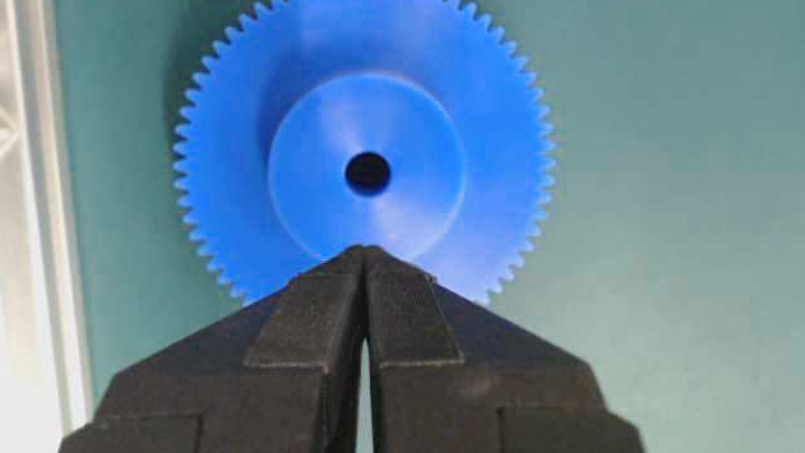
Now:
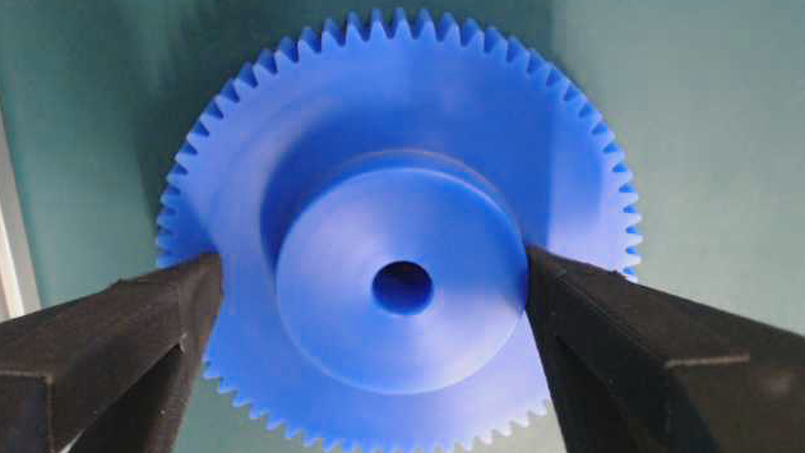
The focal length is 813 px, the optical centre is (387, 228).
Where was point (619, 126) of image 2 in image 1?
[533, 66]
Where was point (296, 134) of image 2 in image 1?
[287, 57]
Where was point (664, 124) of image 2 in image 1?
[567, 64]
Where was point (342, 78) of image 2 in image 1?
[321, 14]
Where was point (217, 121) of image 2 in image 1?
[226, 47]
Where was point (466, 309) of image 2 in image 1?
[419, 192]
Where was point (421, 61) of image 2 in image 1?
[380, 1]
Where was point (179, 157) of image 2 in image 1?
[196, 76]
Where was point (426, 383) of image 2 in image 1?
hidden
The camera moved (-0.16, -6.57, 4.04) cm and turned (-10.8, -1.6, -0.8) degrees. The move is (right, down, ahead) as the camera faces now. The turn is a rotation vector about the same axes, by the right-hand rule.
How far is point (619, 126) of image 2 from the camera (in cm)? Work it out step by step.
Same point in image 1: (533, 66)
Lens distortion: small
Corrected for the turn = (533, 66) rotated by (10.8, 1.6, 0.8) degrees = (569, -101)
Shift in y = -101 − 126 = -227 px
Pixels from centre = -101 − 228 = -329 px
Depth = (focal length × move down − pixels from centre × move ahead) / shift = (813 × (-6.57) − (-329) × 4.04) / (-227) = (-5341.41 − (-1329.16)) / (-227) = -4012.25 / (-227) = 17.7 cm
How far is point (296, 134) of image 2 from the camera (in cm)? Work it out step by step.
Same point in image 1: (287, 57)
Lens distortion: small
Corrected for the turn = (287, 57) rotated by (10.8, 1.6, 0.8) degrees = (308, -112)
Shift in y = -112 − 134 = -246 px
Pixels from centre = -112 − 228 = -340 px
Depth = (focal length × move down − pixels from centre × move ahead) / shift = (813 × (-6.57) − (-340) × 4.04) / (-246) = (-5341.41 − (-1373.6)) / (-246) = -3967.81 / (-246) = 16.1 cm
